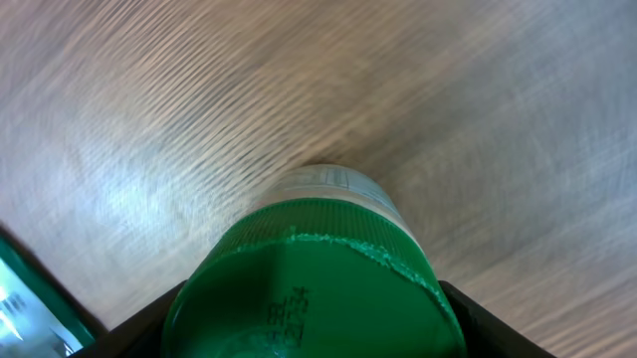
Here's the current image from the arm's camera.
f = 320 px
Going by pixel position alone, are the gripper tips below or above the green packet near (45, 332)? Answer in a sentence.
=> In the image, the gripper tips are above the green packet near (45, 332).
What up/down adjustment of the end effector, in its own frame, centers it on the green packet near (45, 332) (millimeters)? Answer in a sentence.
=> The up/down offset of the green packet near (45, 332) from the tool axis, in the gripper frame, is 64 millimeters down.
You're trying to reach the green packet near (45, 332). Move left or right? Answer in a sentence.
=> The green packet near (45, 332) is positioned to the gripper's left.
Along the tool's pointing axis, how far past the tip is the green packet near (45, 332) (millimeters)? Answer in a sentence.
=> Projected onto the approach axis, the distance from the fingertips to the green packet near (45, 332) comes to 39 millimeters.
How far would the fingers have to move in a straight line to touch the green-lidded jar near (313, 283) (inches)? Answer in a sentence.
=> From the end effector fingertips to the green-lidded jar near (313, 283) it is 1.3 inches.
